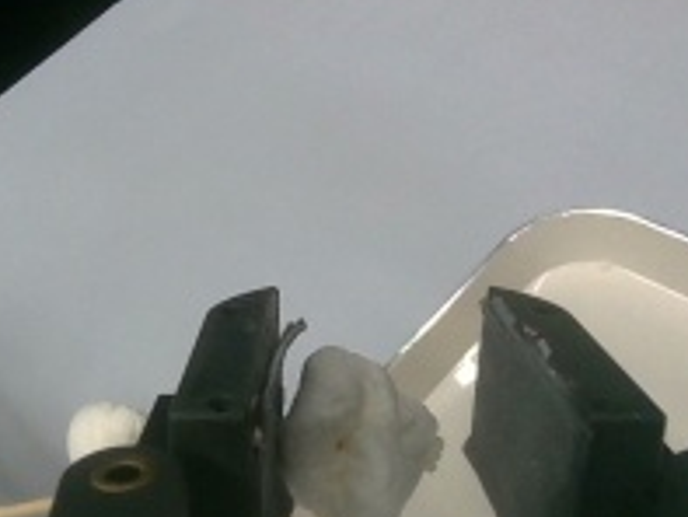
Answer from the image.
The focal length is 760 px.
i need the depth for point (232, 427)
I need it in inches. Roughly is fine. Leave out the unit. 3
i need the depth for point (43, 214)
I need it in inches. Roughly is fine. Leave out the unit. 14
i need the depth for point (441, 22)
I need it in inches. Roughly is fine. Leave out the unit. 14
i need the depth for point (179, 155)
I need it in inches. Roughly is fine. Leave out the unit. 14
